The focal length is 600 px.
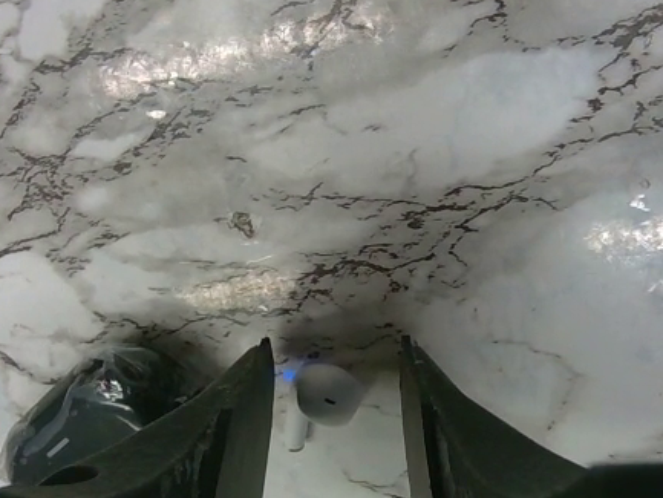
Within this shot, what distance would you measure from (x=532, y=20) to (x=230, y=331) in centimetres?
10.3

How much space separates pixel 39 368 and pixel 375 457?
0.10 meters

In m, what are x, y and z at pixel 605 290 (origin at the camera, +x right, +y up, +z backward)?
(0.062, -0.009, -0.132)

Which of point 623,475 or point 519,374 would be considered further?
point 519,374

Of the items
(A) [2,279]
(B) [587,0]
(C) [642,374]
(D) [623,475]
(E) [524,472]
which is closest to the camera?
(D) [623,475]

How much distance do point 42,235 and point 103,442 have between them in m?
0.06

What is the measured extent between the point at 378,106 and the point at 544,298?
57 mm

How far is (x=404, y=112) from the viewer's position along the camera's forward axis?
13.1 cm

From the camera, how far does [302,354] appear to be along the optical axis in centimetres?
15.7

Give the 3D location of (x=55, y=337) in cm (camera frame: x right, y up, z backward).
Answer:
(-7.9, -2.6, -17.5)

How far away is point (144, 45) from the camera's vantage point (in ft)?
0.46

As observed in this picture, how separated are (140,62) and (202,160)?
26 millimetres

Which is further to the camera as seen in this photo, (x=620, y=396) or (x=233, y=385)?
(x=620, y=396)

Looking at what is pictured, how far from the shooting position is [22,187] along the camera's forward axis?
160 mm

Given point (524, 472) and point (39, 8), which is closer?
point (524, 472)

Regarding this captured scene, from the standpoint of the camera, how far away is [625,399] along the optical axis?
139 millimetres

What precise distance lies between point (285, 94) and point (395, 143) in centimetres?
2.7

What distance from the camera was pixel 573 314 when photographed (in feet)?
0.45

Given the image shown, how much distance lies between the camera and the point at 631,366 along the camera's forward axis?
13.6 centimetres

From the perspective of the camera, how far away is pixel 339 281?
147 millimetres

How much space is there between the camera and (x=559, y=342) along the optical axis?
0.455 ft

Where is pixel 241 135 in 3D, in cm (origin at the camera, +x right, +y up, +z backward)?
(-2.1, 2.6, -14.1)

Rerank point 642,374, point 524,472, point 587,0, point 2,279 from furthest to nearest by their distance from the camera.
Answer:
point 2,279, point 642,374, point 587,0, point 524,472
